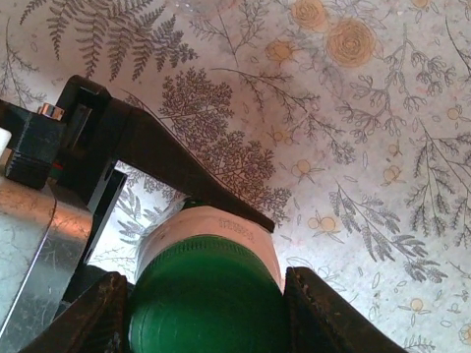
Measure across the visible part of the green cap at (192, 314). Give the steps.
Physical size ≈ 3.6 cm
Edge pixels: (129, 314), (285, 314)
Size in pixels = 285 - 129 = 156 px
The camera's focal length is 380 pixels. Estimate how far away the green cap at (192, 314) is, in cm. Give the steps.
Distance from the camera = focal length × physical size / size in pixels = 380 × 3.6 / 156 = 8.8 cm
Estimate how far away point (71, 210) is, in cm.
8.6
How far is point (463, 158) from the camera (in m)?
0.291
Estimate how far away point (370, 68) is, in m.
0.298
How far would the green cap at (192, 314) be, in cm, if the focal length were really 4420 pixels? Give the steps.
Distance from the camera = focal length × physical size / size in pixels = 4420 × 3.6 / 156 = 102.0 cm
